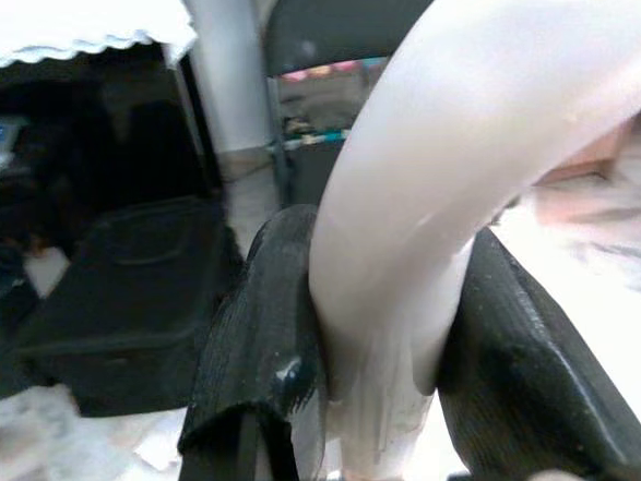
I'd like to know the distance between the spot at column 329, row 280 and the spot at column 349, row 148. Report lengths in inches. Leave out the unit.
0.8
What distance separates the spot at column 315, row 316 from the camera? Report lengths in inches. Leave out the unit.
2.4
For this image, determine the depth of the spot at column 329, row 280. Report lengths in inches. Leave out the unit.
2.4
